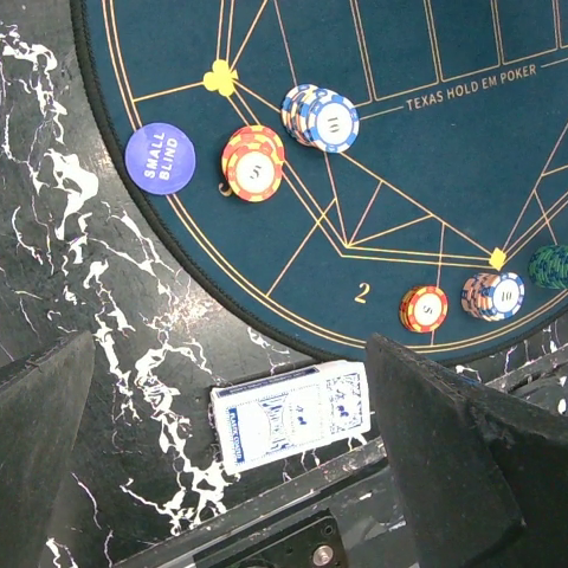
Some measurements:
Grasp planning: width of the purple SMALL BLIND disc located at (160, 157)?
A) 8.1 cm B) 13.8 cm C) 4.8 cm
C
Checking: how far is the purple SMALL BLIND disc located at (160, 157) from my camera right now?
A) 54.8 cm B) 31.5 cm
B
